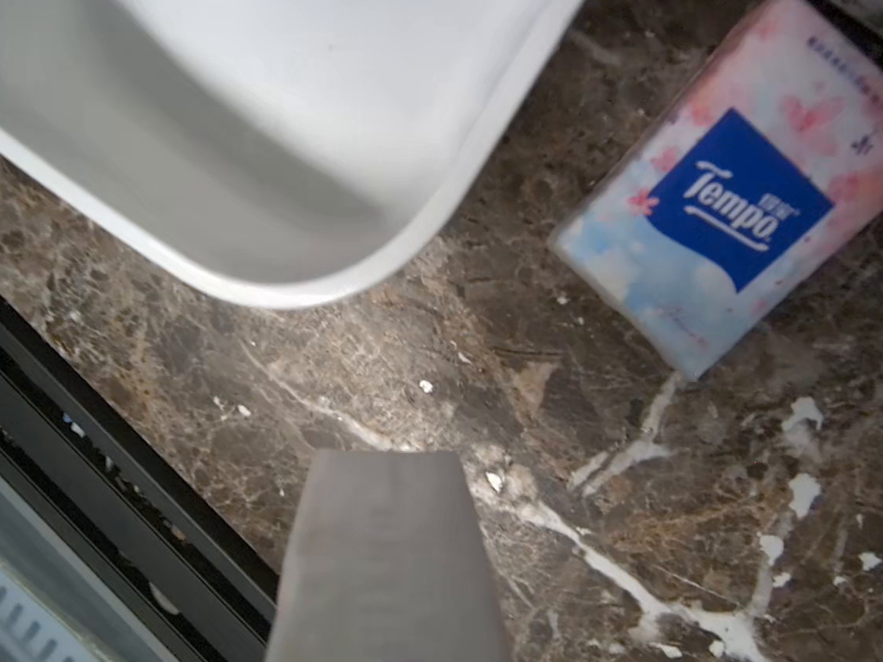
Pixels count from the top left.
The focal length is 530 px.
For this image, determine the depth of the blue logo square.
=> around 5.0 inches
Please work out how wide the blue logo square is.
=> around 1.3 inches
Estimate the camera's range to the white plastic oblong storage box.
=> around 6.7 inches
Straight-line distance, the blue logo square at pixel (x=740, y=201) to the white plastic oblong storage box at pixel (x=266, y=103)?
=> around 5.3 inches
